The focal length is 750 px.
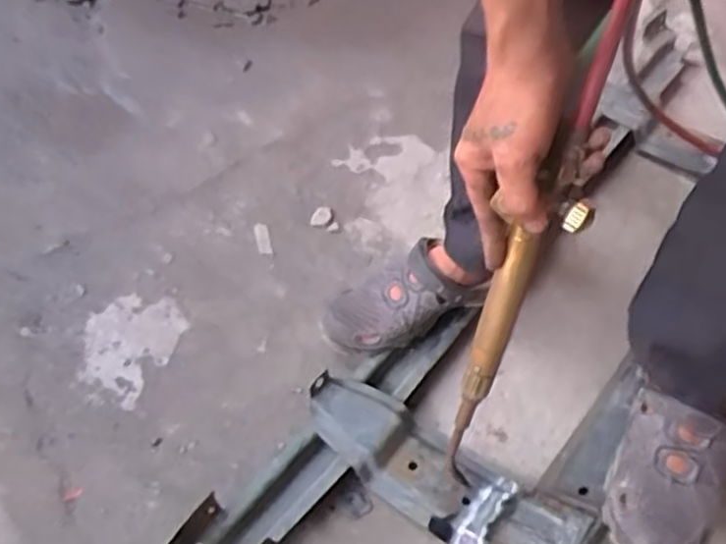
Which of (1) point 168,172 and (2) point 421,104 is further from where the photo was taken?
(2) point 421,104

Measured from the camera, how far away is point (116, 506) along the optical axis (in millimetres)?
822

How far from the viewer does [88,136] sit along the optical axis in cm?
114.3

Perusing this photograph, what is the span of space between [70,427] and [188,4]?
2.608 ft

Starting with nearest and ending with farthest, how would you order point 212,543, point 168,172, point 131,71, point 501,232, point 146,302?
point 501,232
point 212,543
point 146,302
point 168,172
point 131,71

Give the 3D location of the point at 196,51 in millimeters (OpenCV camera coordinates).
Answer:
(-271, -360, 1244)

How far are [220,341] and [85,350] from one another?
16.0cm

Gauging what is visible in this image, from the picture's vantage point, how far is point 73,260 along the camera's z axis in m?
1.015

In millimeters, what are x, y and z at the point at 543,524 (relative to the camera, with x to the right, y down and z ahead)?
(173, 242, 713)

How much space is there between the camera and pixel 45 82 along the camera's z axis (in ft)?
3.943

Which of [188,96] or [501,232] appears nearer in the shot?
[501,232]

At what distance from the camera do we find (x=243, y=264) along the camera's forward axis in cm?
102.3

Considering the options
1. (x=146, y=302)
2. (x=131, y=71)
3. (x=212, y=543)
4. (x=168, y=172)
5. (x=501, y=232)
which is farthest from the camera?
(x=131, y=71)

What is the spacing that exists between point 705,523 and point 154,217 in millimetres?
780

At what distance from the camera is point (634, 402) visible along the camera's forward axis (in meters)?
0.768

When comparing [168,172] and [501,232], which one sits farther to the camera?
[168,172]

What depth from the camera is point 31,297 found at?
3.215ft

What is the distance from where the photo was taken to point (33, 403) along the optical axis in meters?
0.880

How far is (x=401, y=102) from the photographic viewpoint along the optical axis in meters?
1.218

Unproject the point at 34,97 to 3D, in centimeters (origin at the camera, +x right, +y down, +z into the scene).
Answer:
(-50.3, -26.8, 117.9)

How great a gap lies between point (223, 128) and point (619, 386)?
68.2 centimetres

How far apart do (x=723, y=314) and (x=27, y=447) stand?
72.4 cm

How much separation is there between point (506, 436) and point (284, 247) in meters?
0.391
